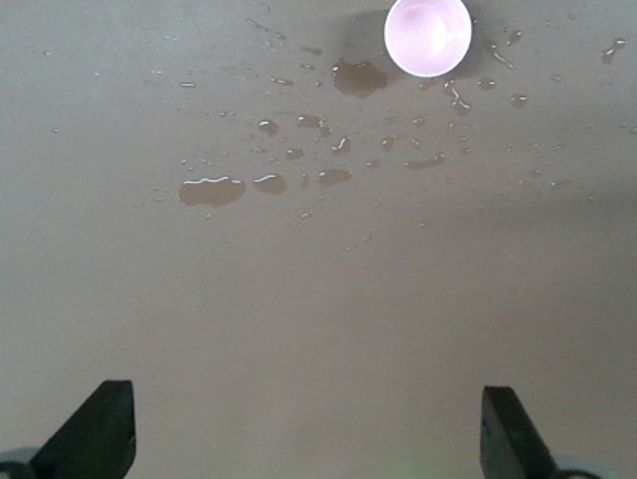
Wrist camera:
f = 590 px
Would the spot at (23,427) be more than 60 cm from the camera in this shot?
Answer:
yes
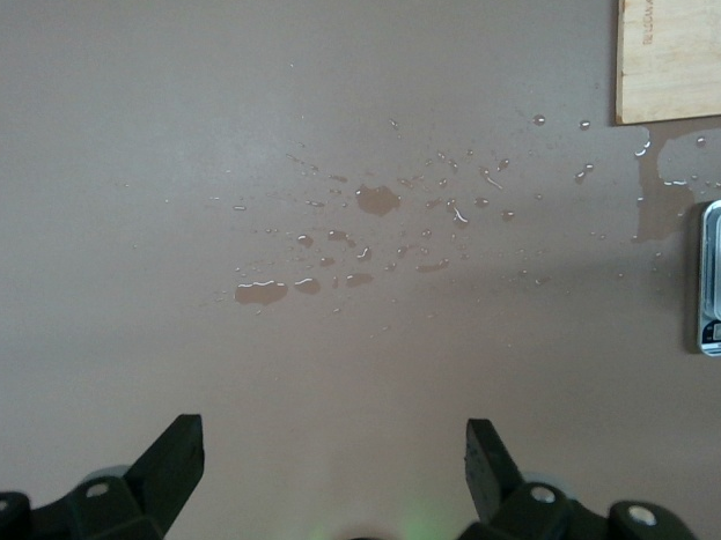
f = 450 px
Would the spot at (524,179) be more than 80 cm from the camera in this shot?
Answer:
no
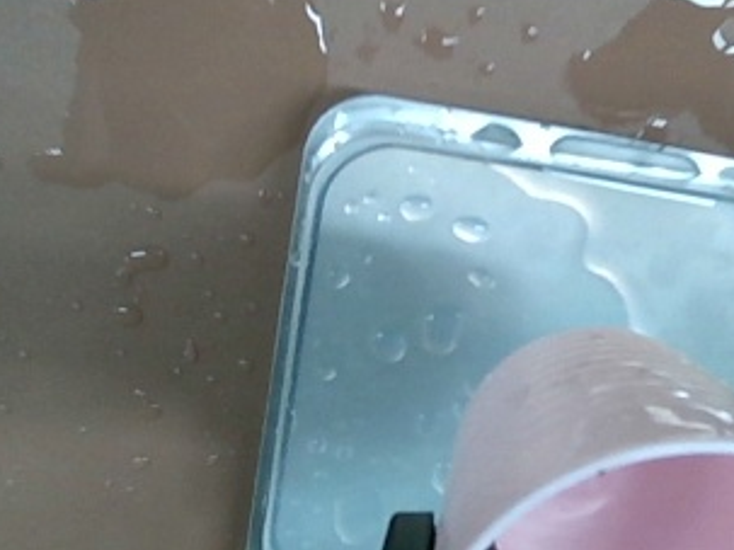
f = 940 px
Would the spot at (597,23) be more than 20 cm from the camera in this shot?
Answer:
yes
